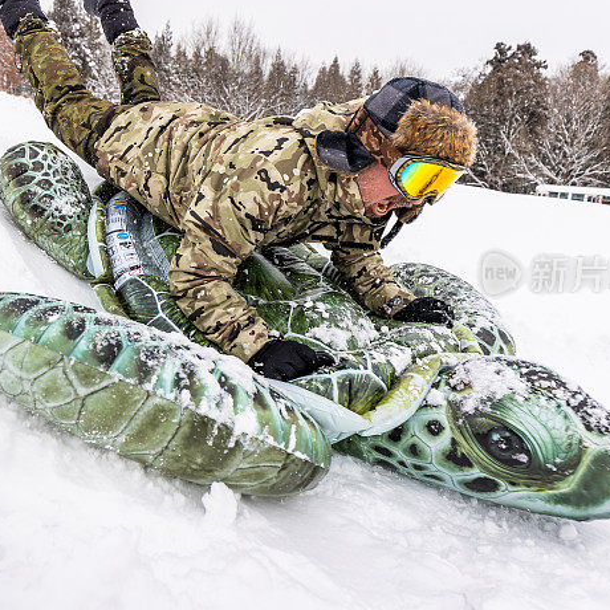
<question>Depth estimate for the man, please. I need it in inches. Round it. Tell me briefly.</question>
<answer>49 inches.</answer>
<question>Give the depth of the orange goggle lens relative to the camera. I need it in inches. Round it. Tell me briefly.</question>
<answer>47 inches or so.</answer>
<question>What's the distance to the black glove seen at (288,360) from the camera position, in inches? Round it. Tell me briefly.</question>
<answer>That's 45 inches.</answer>
